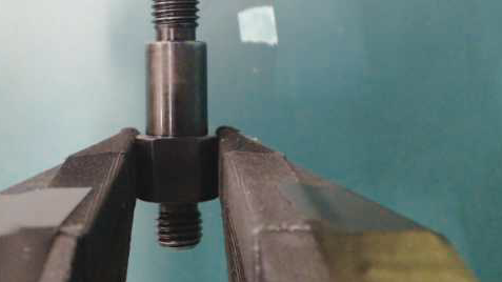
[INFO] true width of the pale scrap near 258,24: 1 cm.
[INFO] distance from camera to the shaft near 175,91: 15 cm.
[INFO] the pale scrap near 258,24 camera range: 20 cm.
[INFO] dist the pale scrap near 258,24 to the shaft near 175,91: 6 cm.
